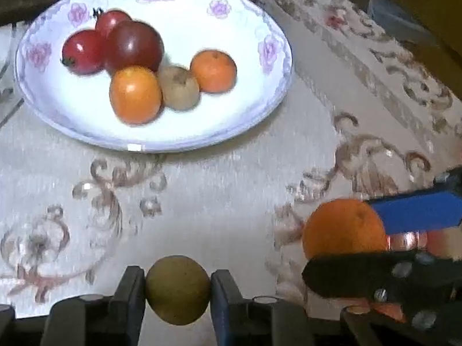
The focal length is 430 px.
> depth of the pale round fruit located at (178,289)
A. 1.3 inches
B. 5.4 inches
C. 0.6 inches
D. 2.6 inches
B
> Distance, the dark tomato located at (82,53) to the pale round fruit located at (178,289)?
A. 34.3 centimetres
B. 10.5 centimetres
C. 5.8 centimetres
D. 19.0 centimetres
D
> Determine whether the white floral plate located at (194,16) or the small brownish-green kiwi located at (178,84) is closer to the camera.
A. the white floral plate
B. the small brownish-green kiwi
B
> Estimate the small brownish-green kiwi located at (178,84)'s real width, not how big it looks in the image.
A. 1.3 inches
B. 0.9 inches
B
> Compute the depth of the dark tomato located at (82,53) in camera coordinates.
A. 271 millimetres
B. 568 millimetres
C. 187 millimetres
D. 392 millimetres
A
